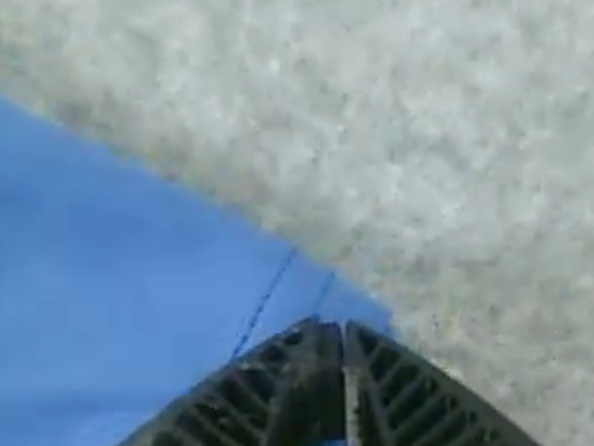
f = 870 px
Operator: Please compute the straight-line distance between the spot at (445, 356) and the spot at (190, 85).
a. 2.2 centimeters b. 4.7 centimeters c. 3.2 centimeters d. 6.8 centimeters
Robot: d
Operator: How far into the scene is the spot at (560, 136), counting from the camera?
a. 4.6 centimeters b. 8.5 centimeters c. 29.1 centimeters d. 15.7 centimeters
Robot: d
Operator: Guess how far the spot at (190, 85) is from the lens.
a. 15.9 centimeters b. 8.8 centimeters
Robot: a
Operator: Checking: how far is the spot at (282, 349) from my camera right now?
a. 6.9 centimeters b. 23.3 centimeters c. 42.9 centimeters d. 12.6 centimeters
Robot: d
